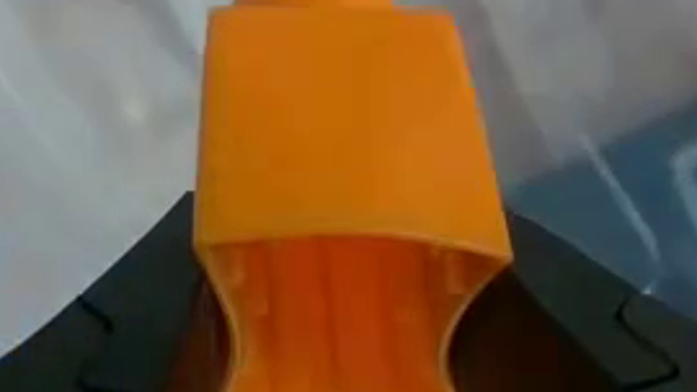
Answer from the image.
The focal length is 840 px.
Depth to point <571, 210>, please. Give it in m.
0.290 m
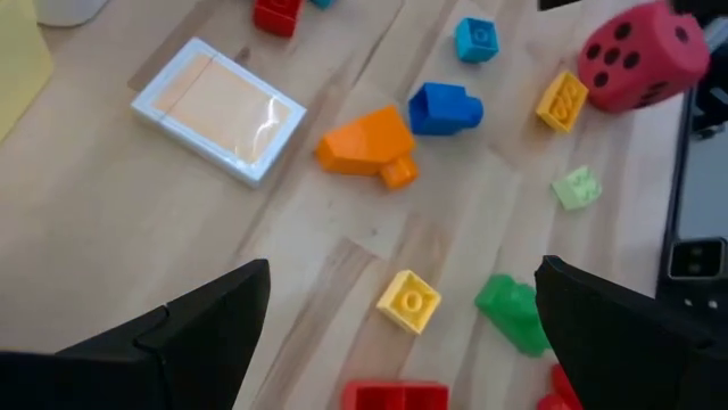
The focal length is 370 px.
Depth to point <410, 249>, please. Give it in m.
0.290 m
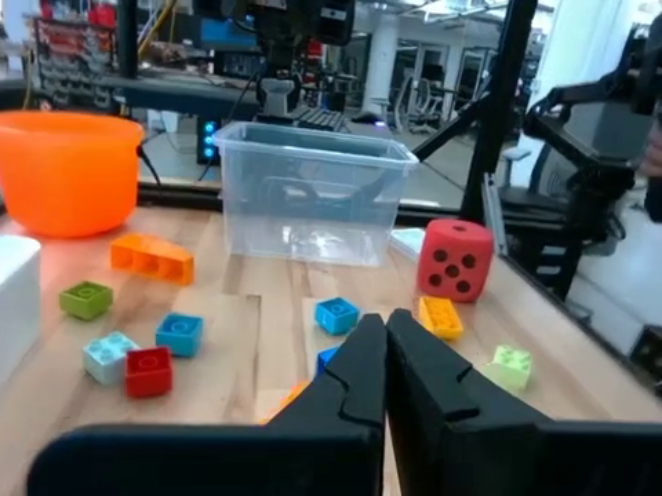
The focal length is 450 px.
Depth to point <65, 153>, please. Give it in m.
0.513 m
